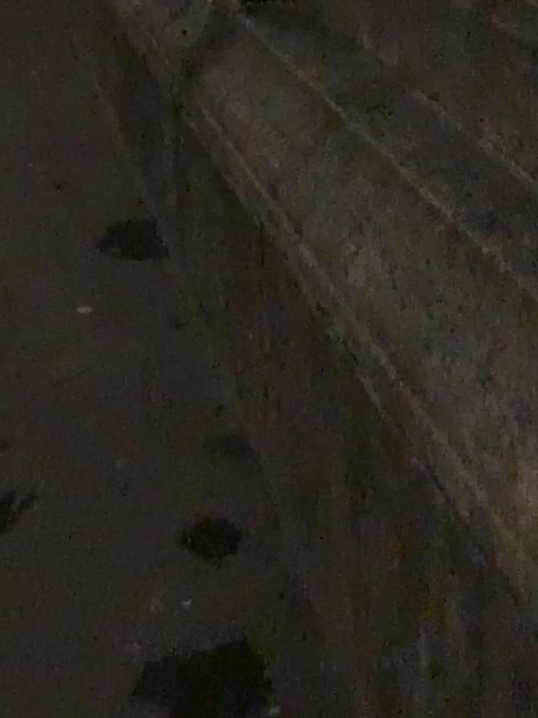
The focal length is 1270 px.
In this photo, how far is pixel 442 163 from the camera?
160 cm

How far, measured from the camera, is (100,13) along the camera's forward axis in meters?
3.91

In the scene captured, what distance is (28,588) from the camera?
1.98 metres

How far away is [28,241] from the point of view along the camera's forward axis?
305cm

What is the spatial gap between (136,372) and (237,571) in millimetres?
632

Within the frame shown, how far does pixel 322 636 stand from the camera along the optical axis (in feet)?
5.92

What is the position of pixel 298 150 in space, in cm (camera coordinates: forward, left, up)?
(187, -4, 31)

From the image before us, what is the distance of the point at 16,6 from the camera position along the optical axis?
15.5 feet

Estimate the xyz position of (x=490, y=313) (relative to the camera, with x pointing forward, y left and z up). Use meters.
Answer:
(1.31, -0.23, 0.05)

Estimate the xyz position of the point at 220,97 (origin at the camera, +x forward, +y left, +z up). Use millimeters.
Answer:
(2277, 88, 473)

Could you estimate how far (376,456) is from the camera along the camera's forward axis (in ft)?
4.97

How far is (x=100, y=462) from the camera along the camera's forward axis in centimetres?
226

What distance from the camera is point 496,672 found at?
1188 millimetres
